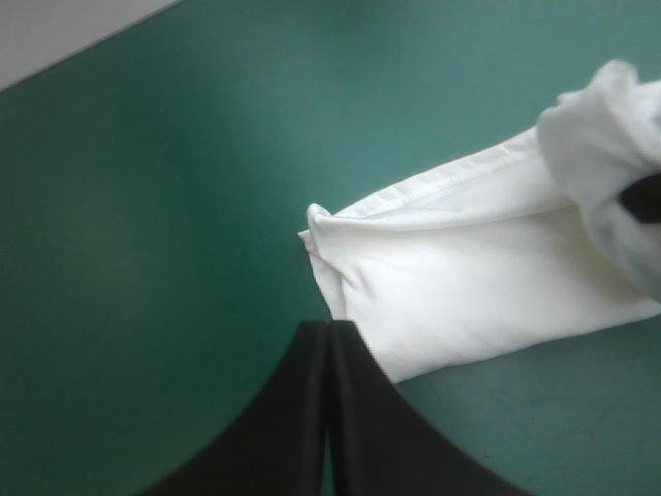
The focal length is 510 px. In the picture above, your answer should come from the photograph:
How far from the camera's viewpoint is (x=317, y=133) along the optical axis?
42.5cm

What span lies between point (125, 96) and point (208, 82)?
77 mm

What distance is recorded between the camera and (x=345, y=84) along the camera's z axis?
1.417ft

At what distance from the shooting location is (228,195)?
42.4 cm

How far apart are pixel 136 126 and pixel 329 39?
186 millimetres

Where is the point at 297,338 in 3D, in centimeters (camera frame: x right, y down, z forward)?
(-0.6, 2.4, 10.5)

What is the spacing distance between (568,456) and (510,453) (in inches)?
1.45

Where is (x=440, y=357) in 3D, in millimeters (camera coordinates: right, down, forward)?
(82, 97, 367)

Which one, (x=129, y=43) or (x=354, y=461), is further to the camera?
(x=129, y=43)

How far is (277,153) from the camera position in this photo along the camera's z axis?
426mm

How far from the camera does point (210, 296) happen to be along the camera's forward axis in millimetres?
406

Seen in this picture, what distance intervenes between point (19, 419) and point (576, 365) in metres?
0.42

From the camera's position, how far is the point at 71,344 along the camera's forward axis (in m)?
0.41

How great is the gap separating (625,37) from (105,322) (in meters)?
0.47

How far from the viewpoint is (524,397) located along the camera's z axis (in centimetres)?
35.7

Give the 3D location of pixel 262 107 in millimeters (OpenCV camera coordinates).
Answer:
(-55, -98, 439)

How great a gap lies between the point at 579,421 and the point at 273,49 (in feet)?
1.23

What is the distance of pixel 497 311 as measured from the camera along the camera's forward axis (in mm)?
371

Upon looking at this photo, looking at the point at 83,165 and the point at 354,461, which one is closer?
the point at 354,461

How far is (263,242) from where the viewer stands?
0.41m
